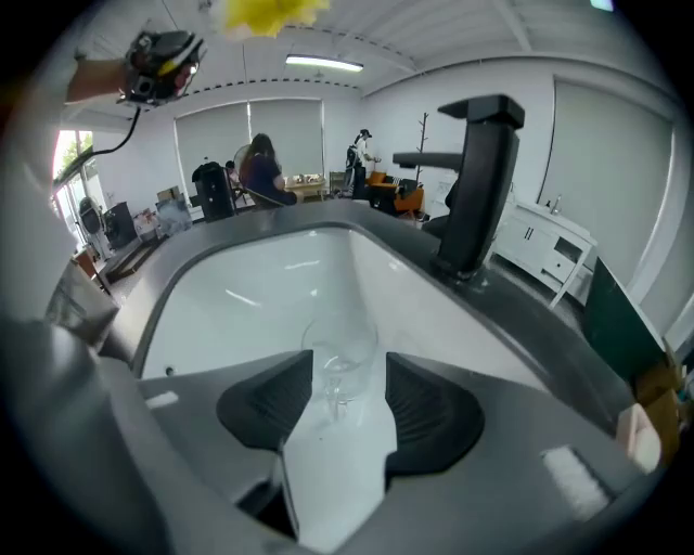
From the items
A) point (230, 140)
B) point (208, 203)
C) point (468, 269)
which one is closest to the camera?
point (468, 269)

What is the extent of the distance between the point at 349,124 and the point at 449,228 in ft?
16.39

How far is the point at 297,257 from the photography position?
0.951ft

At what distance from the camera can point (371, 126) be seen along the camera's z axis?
10.445 ft

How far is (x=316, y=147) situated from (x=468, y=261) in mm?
4763

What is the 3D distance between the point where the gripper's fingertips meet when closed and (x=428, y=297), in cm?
12.7

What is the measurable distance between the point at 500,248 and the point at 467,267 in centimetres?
212.3

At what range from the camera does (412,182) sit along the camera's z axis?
286.2cm

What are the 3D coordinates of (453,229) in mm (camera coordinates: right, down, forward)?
(117, -50, 164)

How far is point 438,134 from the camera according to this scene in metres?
2.01

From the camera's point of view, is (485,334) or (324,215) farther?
(324,215)

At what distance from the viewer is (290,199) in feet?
5.34

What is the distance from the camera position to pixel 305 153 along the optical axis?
3.52 metres

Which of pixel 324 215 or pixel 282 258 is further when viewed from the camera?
pixel 324 215

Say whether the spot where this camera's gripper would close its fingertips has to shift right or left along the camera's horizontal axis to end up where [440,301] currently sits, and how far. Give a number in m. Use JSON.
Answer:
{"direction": "right", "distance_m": 0.107}

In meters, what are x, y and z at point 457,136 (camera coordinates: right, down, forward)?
(1.611, -2.079, 1.770)

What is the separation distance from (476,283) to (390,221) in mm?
211

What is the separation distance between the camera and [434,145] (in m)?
2.15

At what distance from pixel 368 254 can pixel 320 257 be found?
8.9 centimetres

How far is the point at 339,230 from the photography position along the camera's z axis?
1.044ft

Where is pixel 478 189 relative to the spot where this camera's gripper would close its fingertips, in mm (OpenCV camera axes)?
(132, -135, 18)

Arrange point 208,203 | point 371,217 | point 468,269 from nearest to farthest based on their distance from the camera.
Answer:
point 468,269
point 371,217
point 208,203

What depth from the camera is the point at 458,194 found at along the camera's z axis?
0.15 metres

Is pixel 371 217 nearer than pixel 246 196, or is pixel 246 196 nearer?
pixel 371 217

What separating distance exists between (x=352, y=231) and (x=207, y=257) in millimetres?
266

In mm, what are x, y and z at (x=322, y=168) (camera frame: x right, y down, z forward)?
(-753, -2805, 3914)
